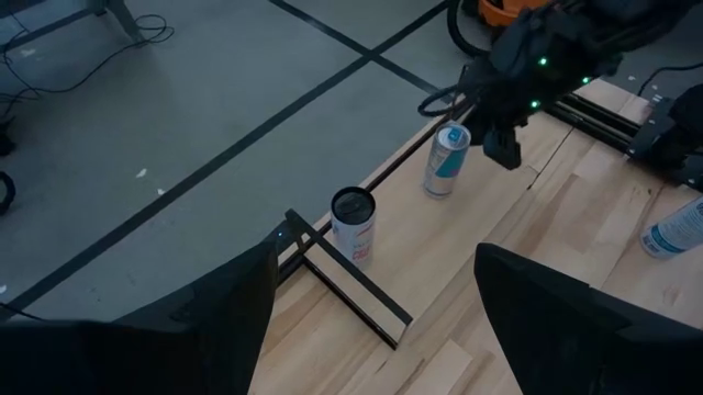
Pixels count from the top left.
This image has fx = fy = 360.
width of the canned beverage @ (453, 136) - 52 mm
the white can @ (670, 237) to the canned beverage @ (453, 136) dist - 388 mm
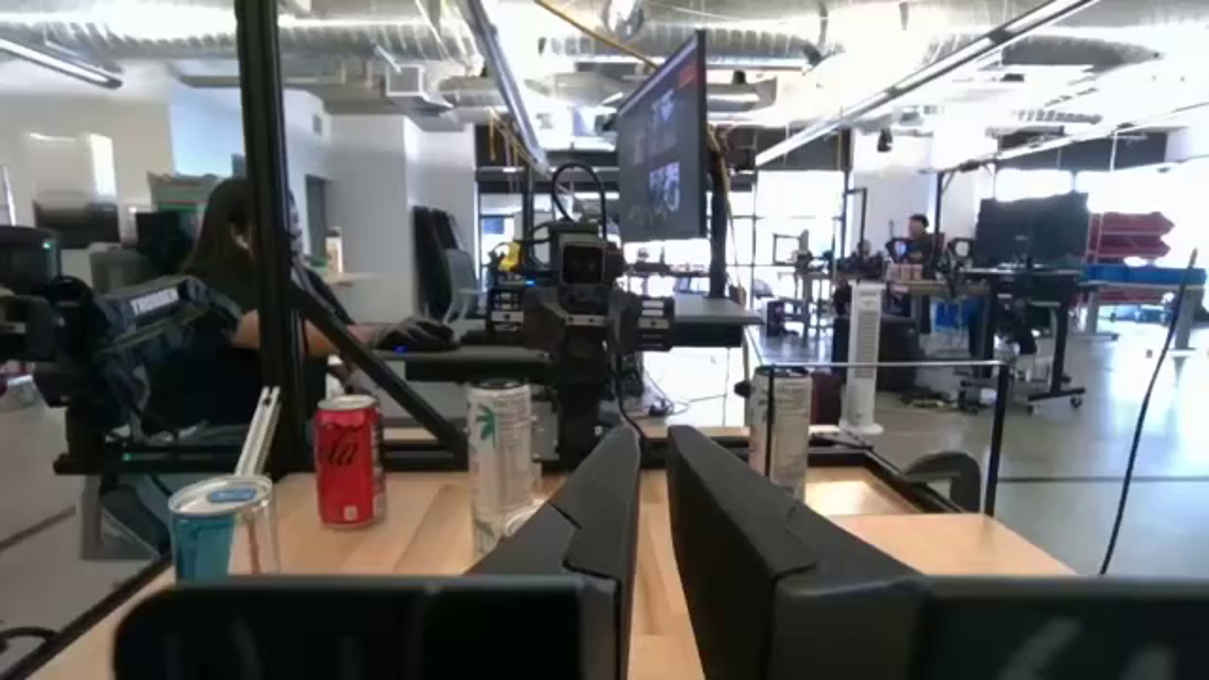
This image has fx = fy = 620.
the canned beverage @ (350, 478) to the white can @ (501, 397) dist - 181 mm
